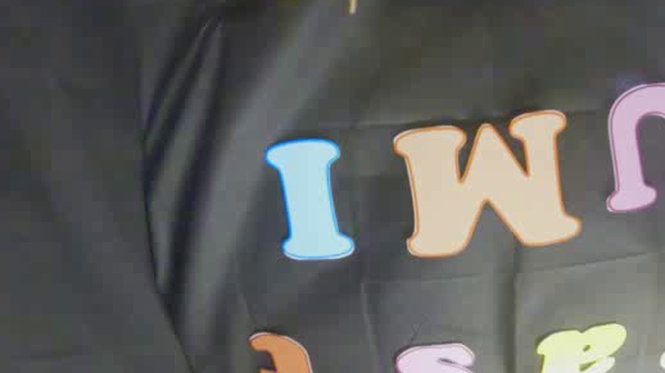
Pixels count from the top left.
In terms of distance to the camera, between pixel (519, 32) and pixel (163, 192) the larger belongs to pixel (163, 192).
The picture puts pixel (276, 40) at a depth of 87 cm.
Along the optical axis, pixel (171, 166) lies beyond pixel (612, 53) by 26 cm.
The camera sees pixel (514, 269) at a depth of 90 cm.
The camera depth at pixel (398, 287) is 99 cm.
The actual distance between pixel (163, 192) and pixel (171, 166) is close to 8 cm.
